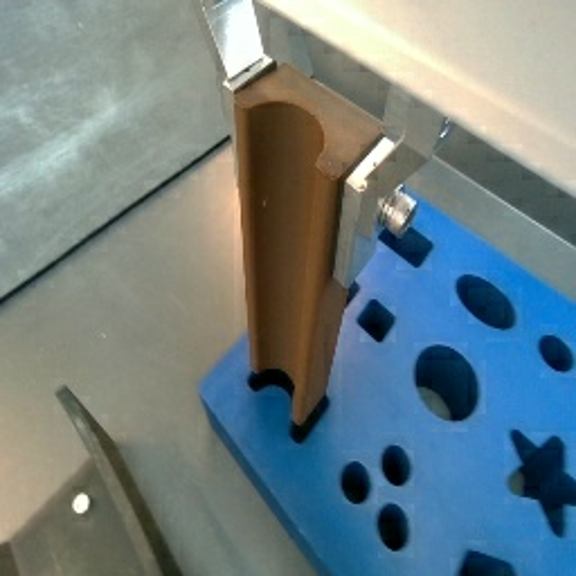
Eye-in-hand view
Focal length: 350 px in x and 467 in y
estimated 3D distance, the surface at (x=473, y=327) to the surface at (x=529, y=185): 20 cm
the surface at (x=469, y=192) vs the surface at (x=473, y=327) nearer: the surface at (x=473, y=327)
the surface at (x=181, y=255) depth estimate: 37 cm
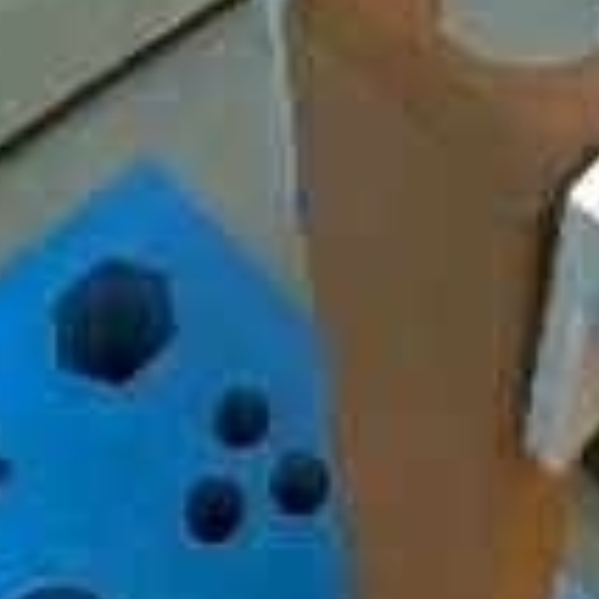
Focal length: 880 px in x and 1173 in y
estimated 3D distance, the surface at (x=562, y=2) to the surface at (x=551, y=461): 38 cm
the surface at (x=372, y=344) vs the surface at (x=277, y=529) nearer: the surface at (x=372, y=344)
the surface at (x=131, y=596) depth estimate: 25 cm
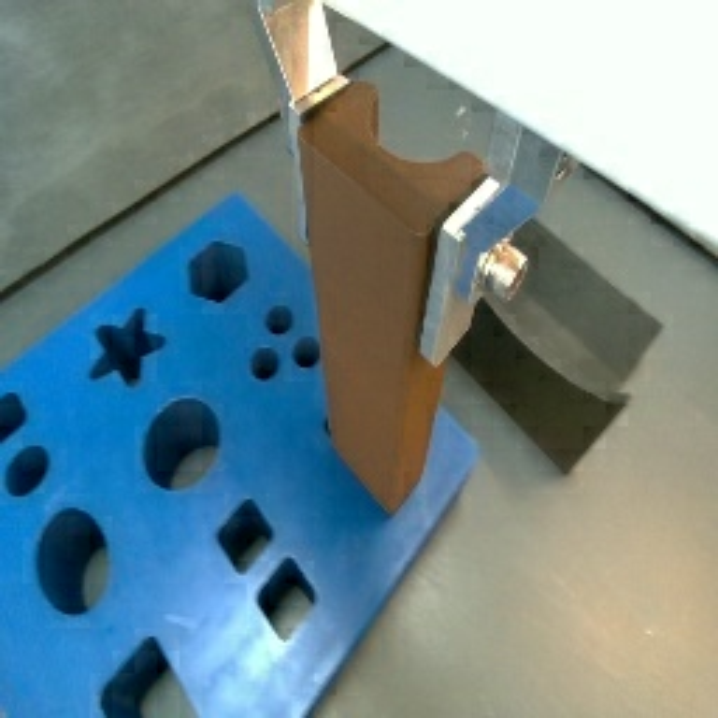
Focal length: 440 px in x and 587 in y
estimated 3D distance, the surface at (x=253, y=214) to the surface at (x=54, y=136): 18 cm
the surface at (x=399, y=26) vs the surface at (x=489, y=225) nearer: the surface at (x=399, y=26)
the surface at (x=93, y=371) depth estimate: 27 cm
